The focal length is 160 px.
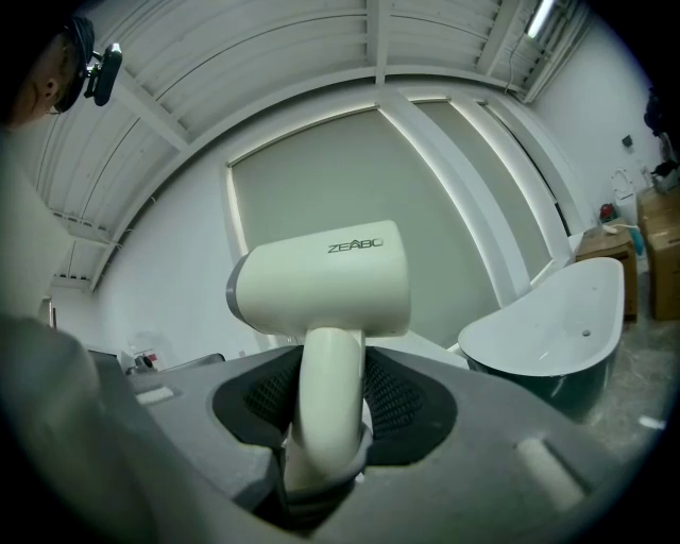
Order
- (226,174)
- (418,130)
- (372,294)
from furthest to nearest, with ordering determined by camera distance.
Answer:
(226,174), (418,130), (372,294)

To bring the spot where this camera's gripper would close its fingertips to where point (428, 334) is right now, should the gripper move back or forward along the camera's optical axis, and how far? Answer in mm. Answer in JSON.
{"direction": "forward", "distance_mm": 791}

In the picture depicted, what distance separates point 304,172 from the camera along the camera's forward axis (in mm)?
1085

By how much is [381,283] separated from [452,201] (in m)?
1.276

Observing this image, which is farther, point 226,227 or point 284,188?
point 284,188

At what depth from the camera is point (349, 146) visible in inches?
42.53

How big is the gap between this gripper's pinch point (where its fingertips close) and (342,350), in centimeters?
2.0

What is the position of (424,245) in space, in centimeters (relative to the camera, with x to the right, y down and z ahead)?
(53.9, -15.7, 95.0)

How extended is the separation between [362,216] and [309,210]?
362 millimetres

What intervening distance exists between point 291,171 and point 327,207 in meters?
0.452

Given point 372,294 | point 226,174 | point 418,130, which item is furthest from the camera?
point 226,174

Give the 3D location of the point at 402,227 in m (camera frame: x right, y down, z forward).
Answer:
(0.399, -0.275, 0.976)

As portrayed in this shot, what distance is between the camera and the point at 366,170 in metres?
1.043

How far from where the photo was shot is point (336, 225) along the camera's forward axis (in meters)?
1.018

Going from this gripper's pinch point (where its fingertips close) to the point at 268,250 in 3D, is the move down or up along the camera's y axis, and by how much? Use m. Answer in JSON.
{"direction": "up", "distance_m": 0.068}

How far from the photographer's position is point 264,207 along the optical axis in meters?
1.084

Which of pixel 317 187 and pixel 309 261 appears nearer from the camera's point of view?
pixel 309 261

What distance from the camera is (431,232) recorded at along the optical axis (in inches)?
37.58

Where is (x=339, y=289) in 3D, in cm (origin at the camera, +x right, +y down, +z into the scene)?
(0.0, 1.0, 8.7)

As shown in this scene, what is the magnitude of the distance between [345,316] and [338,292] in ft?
0.048

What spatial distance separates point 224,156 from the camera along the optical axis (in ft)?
3.464

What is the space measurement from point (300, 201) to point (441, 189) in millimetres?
1022

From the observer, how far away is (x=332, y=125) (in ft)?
3.679

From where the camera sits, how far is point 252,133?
39.64 inches

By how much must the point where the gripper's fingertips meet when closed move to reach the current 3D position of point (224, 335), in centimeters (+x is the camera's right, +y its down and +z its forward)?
(-71.6, 35.2, 73.2)

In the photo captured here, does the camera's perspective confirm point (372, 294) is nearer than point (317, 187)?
Yes

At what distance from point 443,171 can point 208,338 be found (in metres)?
1.997
